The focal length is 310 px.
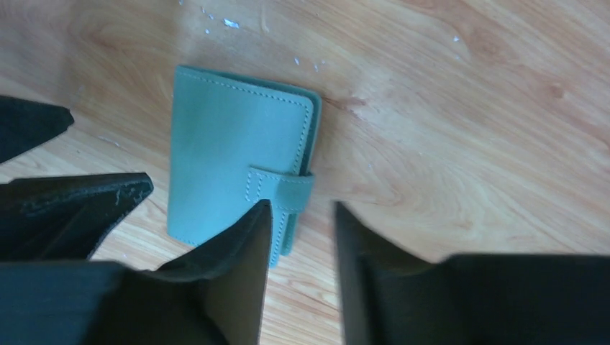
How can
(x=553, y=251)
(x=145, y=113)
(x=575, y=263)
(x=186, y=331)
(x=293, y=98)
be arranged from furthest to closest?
(x=553, y=251), (x=145, y=113), (x=293, y=98), (x=186, y=331), (x=575, y=263)

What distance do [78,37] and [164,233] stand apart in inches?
4.92

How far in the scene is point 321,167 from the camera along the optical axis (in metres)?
0.19

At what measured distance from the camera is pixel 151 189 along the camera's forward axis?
0.496 feet

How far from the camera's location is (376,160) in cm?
18.3

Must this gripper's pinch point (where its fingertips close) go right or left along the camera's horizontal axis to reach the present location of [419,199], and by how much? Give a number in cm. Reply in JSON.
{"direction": "right", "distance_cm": 7.4}

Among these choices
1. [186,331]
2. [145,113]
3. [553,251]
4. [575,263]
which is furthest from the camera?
[553,251]

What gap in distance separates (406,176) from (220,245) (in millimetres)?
132

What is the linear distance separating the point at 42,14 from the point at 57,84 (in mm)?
36

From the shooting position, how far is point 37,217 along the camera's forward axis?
0.344 feet

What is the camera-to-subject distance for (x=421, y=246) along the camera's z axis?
0.673 ft

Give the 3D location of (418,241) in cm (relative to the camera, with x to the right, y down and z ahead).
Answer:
(7.7, 4.7, 20.4)

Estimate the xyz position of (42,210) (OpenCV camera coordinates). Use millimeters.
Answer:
(-89, 13, 104)

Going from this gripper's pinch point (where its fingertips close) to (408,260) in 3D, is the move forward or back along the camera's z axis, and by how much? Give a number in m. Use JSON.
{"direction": "back", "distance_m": 0.074}

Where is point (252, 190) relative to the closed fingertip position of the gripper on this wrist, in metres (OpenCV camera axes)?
(-0.027, -0.007, 0.020)

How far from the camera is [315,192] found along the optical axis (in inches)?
7.60

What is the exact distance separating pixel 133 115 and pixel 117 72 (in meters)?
0.02

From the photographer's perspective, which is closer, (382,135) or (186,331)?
(186,331)

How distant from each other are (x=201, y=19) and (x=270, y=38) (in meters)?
0.04

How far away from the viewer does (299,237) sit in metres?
0.21

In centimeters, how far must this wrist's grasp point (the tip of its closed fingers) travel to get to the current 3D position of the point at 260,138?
4.2

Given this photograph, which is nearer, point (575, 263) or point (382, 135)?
point (575, 263)

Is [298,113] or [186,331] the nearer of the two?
[186,331]

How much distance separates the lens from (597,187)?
18.5 centimetres

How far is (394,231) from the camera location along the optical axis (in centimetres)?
20.2

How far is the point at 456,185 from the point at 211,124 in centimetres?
14.8

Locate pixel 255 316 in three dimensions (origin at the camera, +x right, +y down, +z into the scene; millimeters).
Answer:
(-16, 49, 103)
